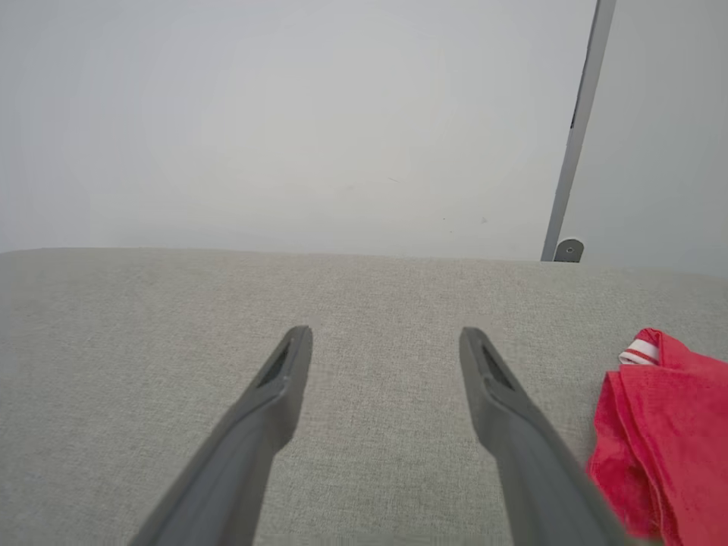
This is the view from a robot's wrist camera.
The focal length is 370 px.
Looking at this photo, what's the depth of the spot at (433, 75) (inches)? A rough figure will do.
It's about 20 in away.
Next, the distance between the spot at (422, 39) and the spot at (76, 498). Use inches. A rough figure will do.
My estimate is 22 in.
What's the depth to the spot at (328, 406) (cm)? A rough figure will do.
Approximately 26 cm.
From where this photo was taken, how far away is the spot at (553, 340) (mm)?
Estimated at 305 mm.
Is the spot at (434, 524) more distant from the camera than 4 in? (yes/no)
Yes
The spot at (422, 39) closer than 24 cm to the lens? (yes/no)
No
